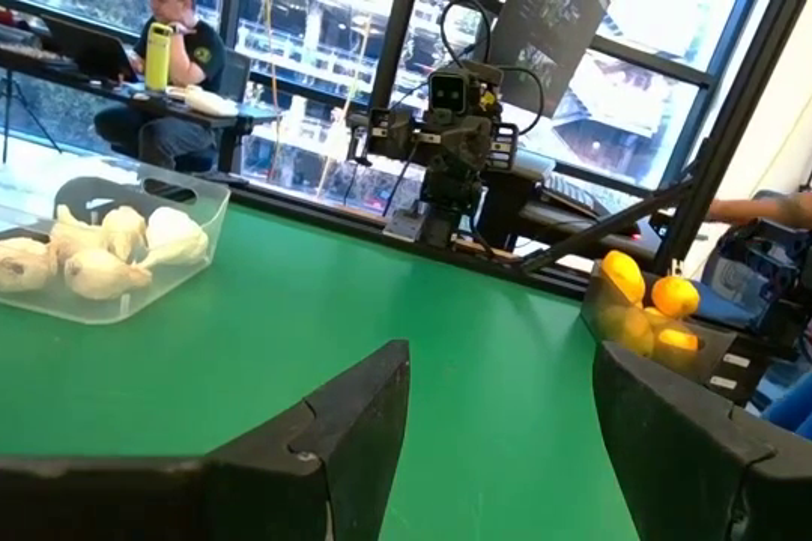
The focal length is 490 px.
<question>Quick one: lateral offset from the jaws to the white garlic bulb at x=21, y=265 (inches)? A rough figure will do. Number only. Use signs: + is left.</question>
<answer>13</answer>
<question>Measured only along the gripper's pointing direction, how far away from the fingertips is the white garlic bulb at x=21, y=265 (inches)? A rough figure will do. Number only.</question>
<answer>9</answer>
